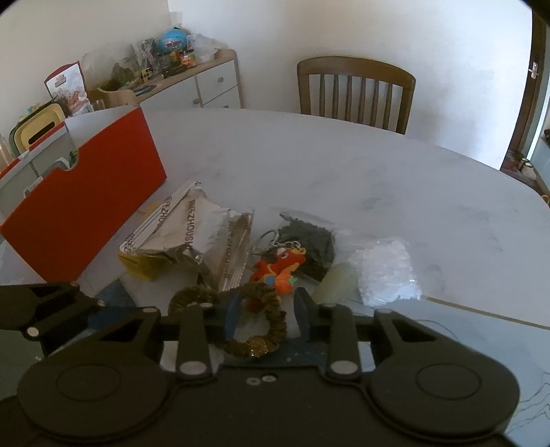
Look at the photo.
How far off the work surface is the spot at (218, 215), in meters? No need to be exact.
About 0.04 metres

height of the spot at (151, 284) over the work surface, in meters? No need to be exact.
About 0.00 metres

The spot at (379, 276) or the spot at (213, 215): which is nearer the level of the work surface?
The spot at (379, 276)

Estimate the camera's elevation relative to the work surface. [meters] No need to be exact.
About 0.18 metres

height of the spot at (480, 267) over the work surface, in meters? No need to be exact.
About 0.00 metres

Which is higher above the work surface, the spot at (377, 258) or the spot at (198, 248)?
The spot at (198, 248)

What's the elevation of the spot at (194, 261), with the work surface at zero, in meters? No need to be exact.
About 0.03 metres

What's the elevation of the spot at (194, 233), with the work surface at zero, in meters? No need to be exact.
About 0.04 metres

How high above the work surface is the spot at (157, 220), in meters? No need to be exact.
About 0.04 metres

